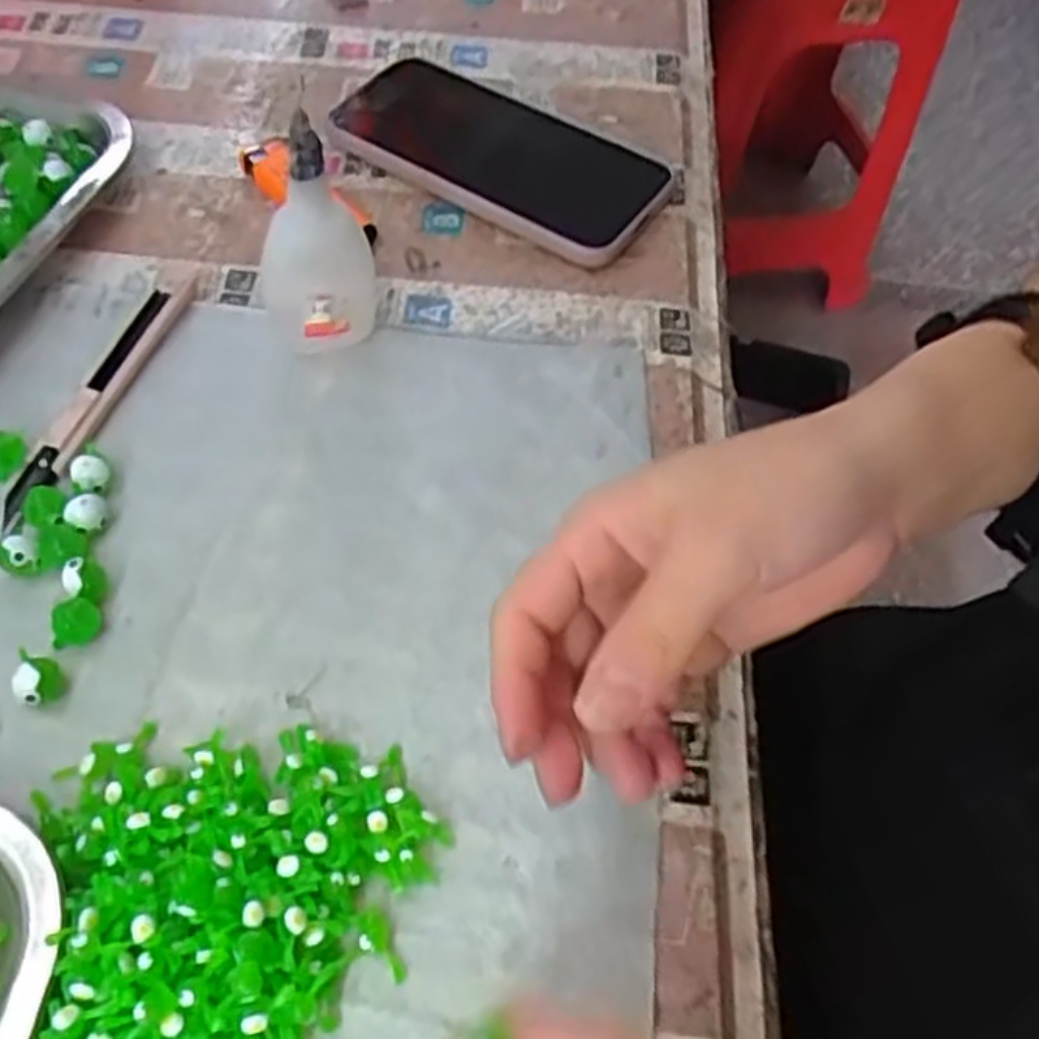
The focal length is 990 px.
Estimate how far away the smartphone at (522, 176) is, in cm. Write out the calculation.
Edges: (345, 96), (641, 225)
Physical size across the view ≈ 15.3 cm
Size in the image = √((641 − 345)² + (225 − 96)²) = 323 px
Distance from the camera = focal length × physical size ÷ size in the image = 990 × 15.3 ÷ 323 = 46.9 cm
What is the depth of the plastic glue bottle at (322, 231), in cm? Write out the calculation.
Edges: (301, 104), (320, 350)
Physical size across the view ≈ 9.4 cm
Size in the image = √((320 − 301)² + (350 − 104)²) = 247 px
Distance from the camera = focal length × physical size ÷ size in the image = 990 × 9.4 ÷ 247 = 37.7 cm
